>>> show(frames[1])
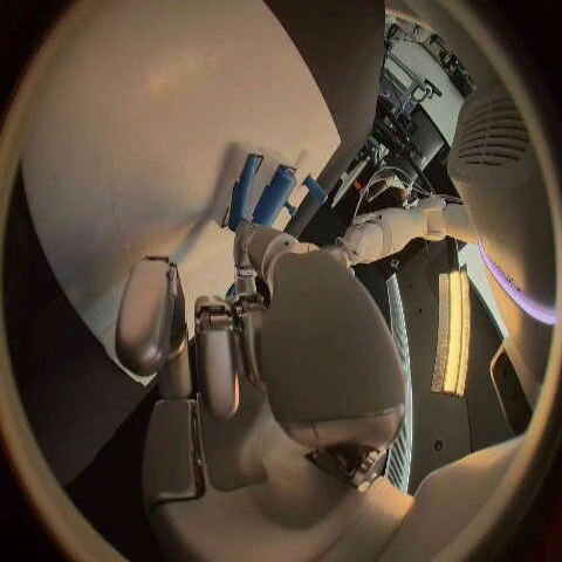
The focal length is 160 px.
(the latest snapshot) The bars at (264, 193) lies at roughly 13cm from the camera.
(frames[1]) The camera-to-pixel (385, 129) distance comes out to 42cm.
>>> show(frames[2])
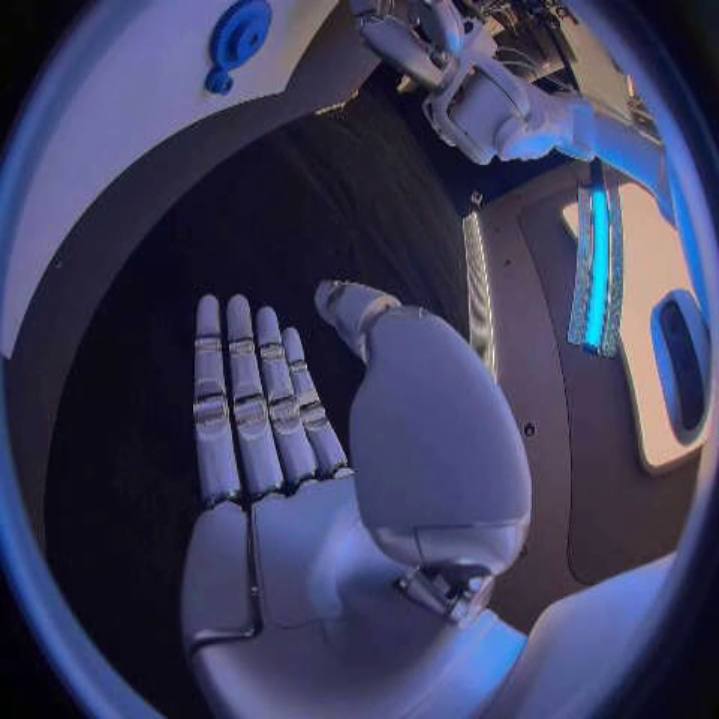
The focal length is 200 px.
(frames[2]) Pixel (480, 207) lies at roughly 221cm from the camera.
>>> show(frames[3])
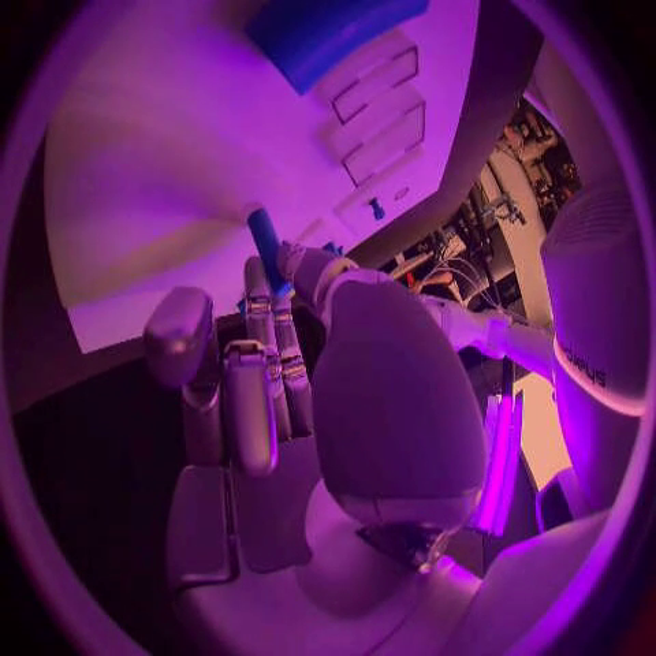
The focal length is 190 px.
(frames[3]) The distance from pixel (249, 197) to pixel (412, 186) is 22cm.
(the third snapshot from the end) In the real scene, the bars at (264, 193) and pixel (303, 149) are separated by 9cm, point to point.
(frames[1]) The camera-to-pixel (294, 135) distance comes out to 13cm.
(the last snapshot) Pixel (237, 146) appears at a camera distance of 8cm.
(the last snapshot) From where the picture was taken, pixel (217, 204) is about 10cm away.
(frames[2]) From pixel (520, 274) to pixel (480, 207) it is 123cm.
